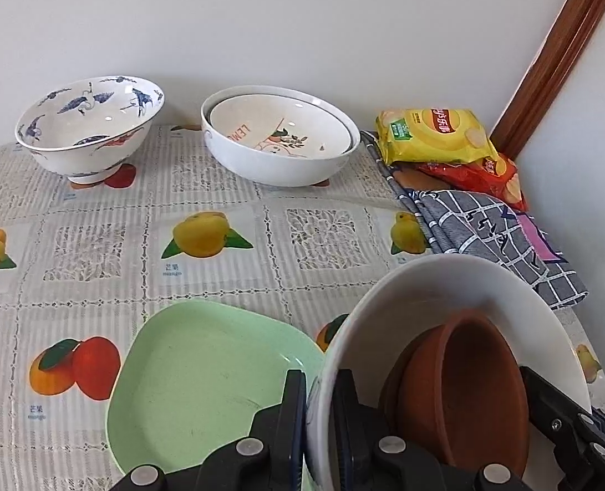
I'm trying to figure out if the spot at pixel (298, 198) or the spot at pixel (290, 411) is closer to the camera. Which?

The spot at pixel (290, 411) is closest.

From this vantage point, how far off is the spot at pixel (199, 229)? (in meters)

Roughly 0.319 m.

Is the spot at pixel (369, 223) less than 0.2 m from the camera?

Nope

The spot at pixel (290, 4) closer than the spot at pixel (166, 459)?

Nope

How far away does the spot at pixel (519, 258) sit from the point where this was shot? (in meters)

Around 0.411 m.

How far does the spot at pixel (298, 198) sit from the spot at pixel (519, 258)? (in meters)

roughly 0.315 m

